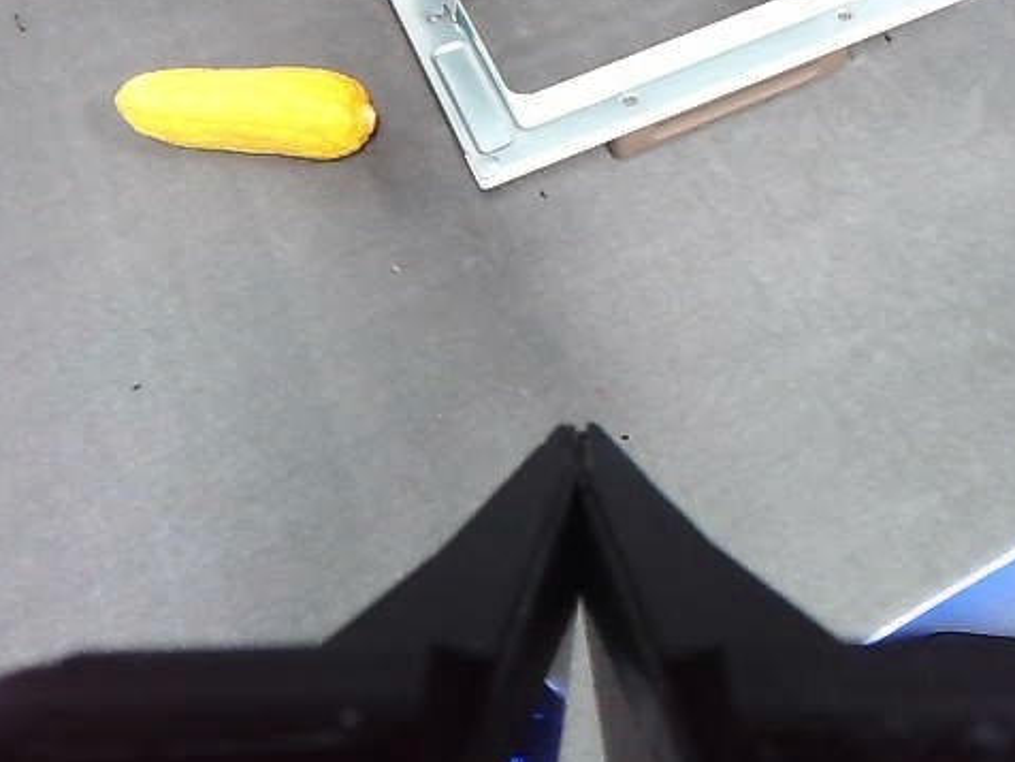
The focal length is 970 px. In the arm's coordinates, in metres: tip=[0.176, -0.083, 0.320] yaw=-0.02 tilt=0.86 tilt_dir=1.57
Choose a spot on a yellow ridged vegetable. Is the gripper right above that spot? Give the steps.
Yellow ridged vegetable: pixel (297, 112)
Going straight down, the gripper lands at: (604, 701)
Gap right in the image ~ -0.148 m
Gap up in the image ~ 0.267 m
Image right, in the arm's axes = (cos(yaw), sin(yaw)) = (cos(-0.02), sin(-0.02)) = (1.000, -0.020)
Image up, in the arm's axes = (-sin(yaw), cos(yaw)) = (0.020, 1.000)
Move = gap right * image right + gap up * image up = -0.148 * (1.000, -0.020) + 0.267 * (0.020, 1.000) = (-0.143, 0.270) m
Target = tip + move = (0.176, -0.083) + (-0.143, 0.270) = (0.033, 0.187) m
Distance to move = sqrt((-0.143)**2 + 0.270**2) = 0.306 m
Lined up (within 0.02 m)? 0.306 >= 0.02, so no
